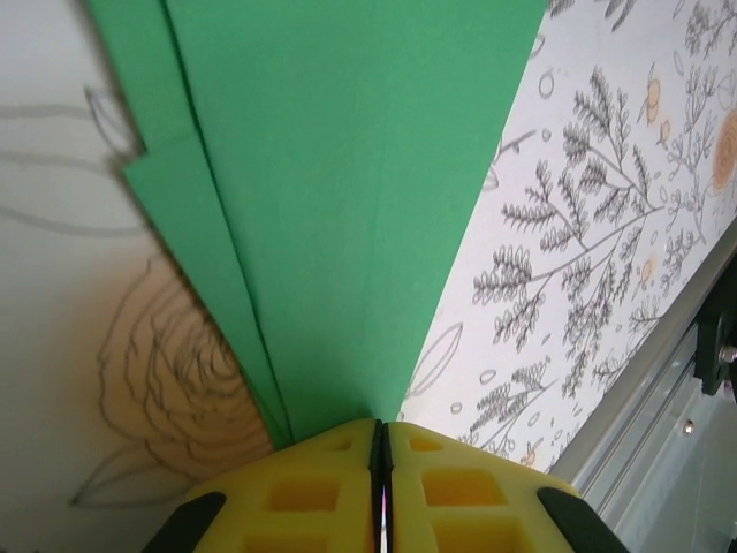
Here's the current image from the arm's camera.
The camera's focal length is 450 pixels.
Horizontal and vertical move so the jaws point at the green paper at (x=351, y=115)? Use cm. Just the number. Count right and up as positive. Answer: (-0.5, 6.4)
What's the along-axis gap between the gripper tips and the green paper at (x=351, y=115)? Use cm. Just the number. Answer: 0.9
